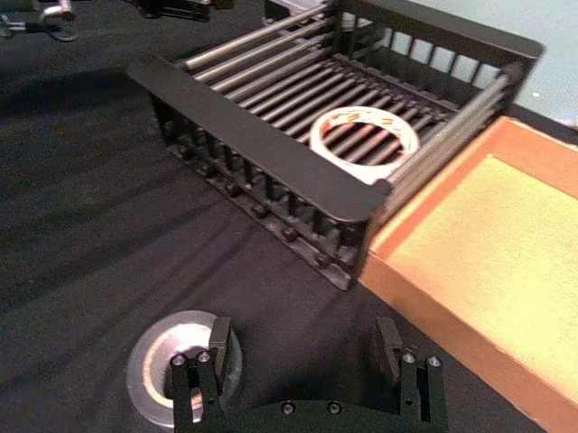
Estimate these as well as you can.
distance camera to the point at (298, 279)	10 inches.
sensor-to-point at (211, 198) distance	12 inches.
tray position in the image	(366, 137)
